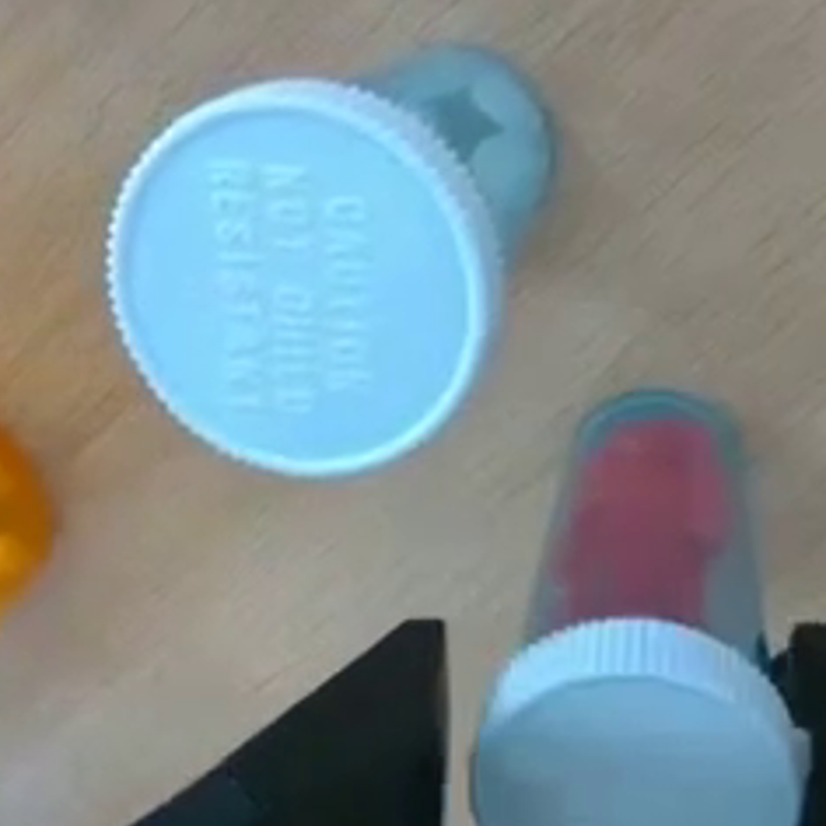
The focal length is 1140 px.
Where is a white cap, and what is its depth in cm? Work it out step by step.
Position in the image: (306, 274)
Edges: (164, 133), (446, 415)
Span in pixels = √((446 − 164)² + (415 − 133)²) = 399 px
Real span ≈ 2.5 cm
Depth = focal length × real span ÷ span in pixels = 1140 × 2.5 ÷ 399 = 7.1 cm
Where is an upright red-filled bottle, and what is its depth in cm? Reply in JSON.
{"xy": [638, 750], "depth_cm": 8.7}
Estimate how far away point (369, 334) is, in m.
0.075
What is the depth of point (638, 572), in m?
0.100
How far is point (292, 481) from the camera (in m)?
0.151
